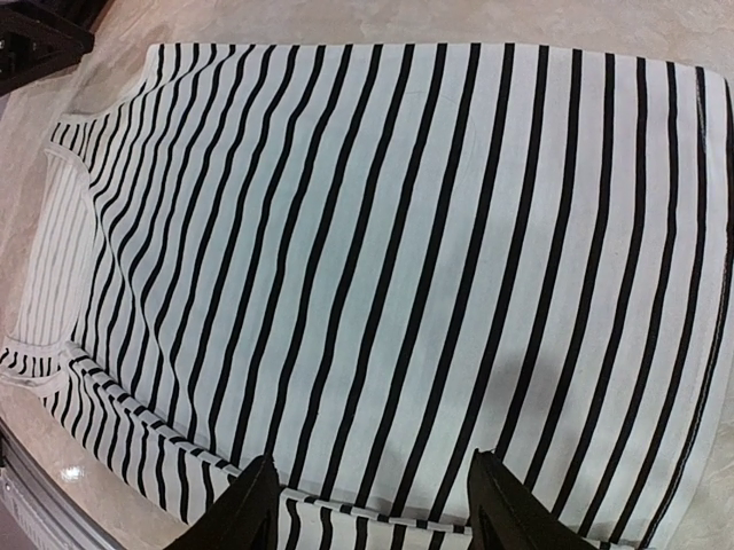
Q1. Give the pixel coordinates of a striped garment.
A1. column 390, row 264

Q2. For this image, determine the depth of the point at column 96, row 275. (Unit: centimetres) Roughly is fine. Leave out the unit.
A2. 25

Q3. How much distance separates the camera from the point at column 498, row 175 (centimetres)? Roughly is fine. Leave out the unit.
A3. 17

